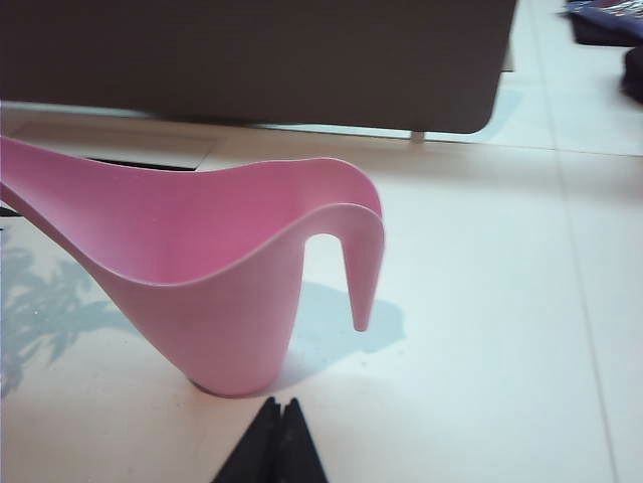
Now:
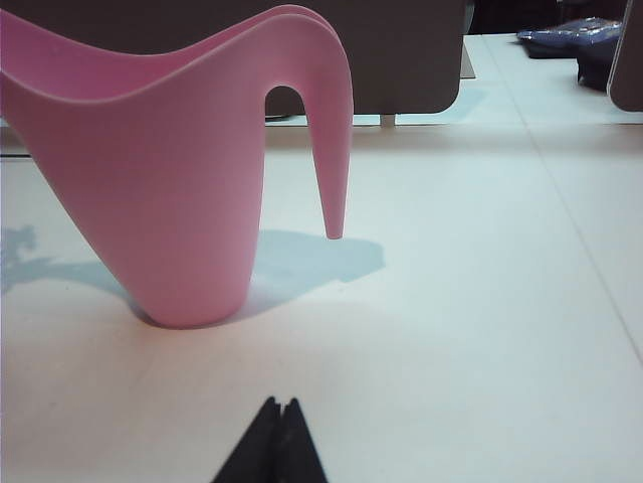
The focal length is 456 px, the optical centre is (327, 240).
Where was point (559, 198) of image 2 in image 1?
[575, 261]
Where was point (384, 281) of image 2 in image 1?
[402, 356]
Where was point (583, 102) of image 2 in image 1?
[620, 119]
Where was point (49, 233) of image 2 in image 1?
hidden
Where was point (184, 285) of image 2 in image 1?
[230, 377]
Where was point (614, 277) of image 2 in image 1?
[611, 369]
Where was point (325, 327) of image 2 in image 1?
[348, 407]
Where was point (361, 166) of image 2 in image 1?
[388, 200]
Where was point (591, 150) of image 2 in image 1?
[618, 194]
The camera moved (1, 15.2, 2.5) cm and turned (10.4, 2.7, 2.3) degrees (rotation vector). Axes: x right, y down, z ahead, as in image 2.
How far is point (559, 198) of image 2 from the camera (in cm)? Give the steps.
Same point in image 1: (575, 261)
Lens distortion: small
Without the rotation = (575, 261) rotated by (-10.4, -2.7, -2.3) degrees = (555, 334)
Parallax in y = 334 − 198 = 136 px
Pixels from centre = 334 − 240 = 94 px
Depth = (focal length × move down − pixels from centre × move ahead) ÷ parallax = (456 × 15.2 − 94 × 2.5) ÷ 136 = (6931.2 − 235) ÷ 136 = 6696.2 ÷ 136 = 49.2 cm
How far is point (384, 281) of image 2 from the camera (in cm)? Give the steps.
Same point in image 1: (402, 356)
Lens distortion: small
Without the rotation = (402, 356) rotated by (-10.4, -2.7, -2.3) degrees = (391, 445)
Parallax in y = 445 − 281 = 164 px
Pixels from centre = 445 − 240 = 205 px
Depth = (focal length × move down − pixels from centre × move ahead) ÷ parallax = (456 × 15.2 − 205 × 2.5) ÷ 164 = (6931.2 − 512.5) ÷ 164 = 6418.7 ÷ 164 = 39.1 cm
